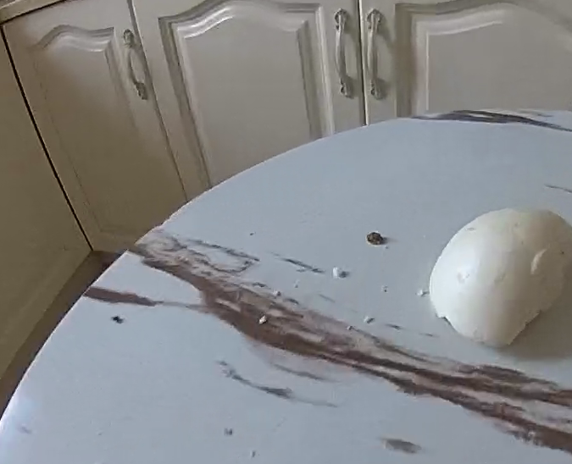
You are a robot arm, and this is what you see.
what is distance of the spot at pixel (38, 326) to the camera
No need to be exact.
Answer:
133 cm
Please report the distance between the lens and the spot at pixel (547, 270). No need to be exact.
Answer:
23 cm
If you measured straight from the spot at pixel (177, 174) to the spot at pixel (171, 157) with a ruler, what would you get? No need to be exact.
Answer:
4 cm
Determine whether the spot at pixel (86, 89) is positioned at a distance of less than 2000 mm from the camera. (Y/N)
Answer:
Y
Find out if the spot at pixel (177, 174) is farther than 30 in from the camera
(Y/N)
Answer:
Y
